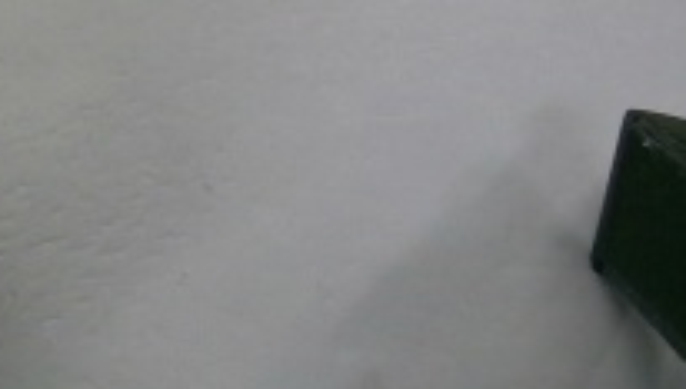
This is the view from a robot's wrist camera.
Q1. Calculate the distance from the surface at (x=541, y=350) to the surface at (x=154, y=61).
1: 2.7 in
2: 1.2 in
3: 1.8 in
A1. 1

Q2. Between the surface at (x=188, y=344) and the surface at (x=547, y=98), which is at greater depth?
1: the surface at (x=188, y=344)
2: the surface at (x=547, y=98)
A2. 2

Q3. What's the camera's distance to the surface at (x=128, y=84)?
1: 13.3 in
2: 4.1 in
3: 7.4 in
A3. 2

